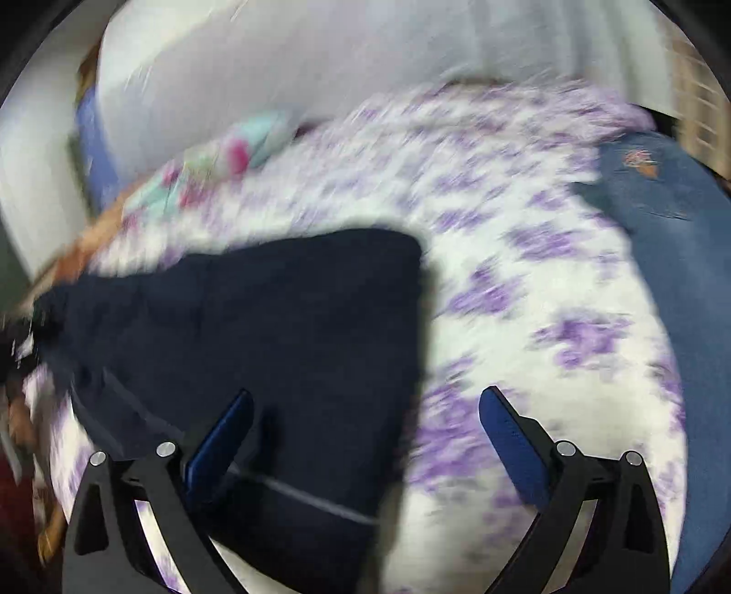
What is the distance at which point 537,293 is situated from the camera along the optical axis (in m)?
0.154

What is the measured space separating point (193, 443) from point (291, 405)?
6.0 centimetres

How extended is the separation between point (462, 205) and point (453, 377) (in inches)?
7.61

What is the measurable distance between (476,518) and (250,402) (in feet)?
0.324

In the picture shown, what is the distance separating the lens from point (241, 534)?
7.4 cm

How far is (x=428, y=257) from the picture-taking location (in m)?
0.205

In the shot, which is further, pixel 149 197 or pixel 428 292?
pixel 149 197

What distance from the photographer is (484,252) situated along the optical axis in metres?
0.194

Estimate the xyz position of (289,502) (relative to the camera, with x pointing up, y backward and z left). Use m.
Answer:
(-0.072, -0.085, 0.029)

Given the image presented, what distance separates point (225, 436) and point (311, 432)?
4.2 cm

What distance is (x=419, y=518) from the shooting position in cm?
8.5

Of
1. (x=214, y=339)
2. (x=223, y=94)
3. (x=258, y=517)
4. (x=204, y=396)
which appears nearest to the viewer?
(x=258, y=517)

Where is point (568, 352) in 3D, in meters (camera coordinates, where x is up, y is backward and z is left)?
(-0.022, -0.120, -0.107)

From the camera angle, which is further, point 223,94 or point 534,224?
point 223,94

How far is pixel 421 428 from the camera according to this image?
4.55 inches

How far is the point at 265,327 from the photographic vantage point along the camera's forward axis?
6.10 inches

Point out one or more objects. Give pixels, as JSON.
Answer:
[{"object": "jeans", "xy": [676, 238]}]

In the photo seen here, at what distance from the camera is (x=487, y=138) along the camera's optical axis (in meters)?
0.418
